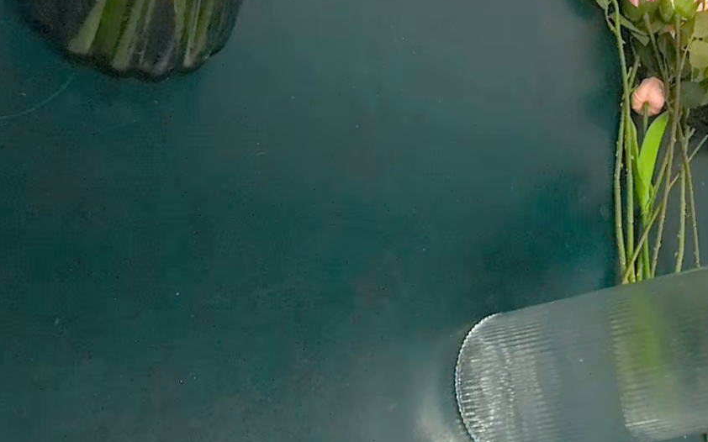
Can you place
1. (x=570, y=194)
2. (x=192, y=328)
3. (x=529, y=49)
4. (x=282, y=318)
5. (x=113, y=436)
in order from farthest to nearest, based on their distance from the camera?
(x=529, y=49), (x=570, y=194), (x=282, y=318), (x=192, y=328), (x=113, y=436)

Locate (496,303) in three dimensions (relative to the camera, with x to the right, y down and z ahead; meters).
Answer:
(0.100, 0.053, 0.385)

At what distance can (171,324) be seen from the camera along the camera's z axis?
296 mm

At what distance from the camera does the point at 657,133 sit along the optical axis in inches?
20.83

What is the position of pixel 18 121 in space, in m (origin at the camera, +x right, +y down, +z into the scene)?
(-0.148, -0.044, 0.294)

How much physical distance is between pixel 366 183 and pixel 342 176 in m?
0.016

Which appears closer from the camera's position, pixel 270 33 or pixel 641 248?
pixel 270 33

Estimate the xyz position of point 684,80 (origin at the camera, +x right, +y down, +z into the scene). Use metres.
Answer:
(0.354, -0.142, 0.542)

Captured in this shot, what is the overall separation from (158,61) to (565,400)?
26.4 cm

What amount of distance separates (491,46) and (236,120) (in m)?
0.234

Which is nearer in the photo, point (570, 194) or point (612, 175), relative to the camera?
point (570, 194)

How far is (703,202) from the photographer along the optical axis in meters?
0.553

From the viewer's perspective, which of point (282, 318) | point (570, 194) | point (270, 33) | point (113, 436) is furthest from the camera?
point (570, 194)

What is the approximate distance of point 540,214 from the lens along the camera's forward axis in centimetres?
43.0

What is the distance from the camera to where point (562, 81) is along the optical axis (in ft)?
1.625

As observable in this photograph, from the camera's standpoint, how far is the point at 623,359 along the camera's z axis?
0.835ft

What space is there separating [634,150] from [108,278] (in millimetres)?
444

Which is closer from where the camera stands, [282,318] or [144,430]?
[144,430]

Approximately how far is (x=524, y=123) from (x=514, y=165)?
4.5cm

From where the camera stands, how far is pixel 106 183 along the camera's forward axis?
0.302m

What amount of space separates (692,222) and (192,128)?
0.474m

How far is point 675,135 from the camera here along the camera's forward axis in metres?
0.550

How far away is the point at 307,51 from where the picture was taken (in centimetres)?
37.5
